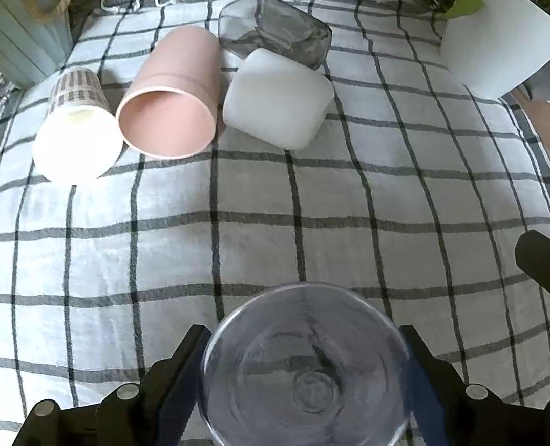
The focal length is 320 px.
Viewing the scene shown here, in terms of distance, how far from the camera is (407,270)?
8.66 inches

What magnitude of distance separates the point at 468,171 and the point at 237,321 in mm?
271

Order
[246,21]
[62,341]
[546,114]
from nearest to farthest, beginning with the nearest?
[62,341] < [246,21] < [546,114]

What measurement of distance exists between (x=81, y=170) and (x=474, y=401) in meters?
0.280

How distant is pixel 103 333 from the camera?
189 millimetres

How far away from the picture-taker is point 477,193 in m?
0.253

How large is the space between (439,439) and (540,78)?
0.509 metres

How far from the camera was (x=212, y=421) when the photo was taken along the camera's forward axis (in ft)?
0.270

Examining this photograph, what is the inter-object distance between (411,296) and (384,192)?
8.6 centimetres

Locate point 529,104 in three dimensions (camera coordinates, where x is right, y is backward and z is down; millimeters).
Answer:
(374, -333, -192)

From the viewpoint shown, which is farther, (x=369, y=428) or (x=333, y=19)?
(x=333, y=19)

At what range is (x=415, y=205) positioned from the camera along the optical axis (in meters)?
0.242

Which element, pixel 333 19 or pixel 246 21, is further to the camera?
pixel 333 19

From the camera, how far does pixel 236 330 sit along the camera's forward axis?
96 millimetres

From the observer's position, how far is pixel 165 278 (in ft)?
0.679

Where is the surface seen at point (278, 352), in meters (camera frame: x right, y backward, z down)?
(0.001, -0.090, 0.039)

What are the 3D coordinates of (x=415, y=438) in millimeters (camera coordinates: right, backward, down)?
(99, -171, 155)

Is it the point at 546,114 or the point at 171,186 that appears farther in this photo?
the point at 546,114

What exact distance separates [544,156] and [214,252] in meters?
0.393

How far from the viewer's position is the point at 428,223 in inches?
9.30

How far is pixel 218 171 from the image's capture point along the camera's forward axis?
0.238 m

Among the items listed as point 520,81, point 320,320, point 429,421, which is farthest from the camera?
point 520,81

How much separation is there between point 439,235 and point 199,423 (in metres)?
0.231
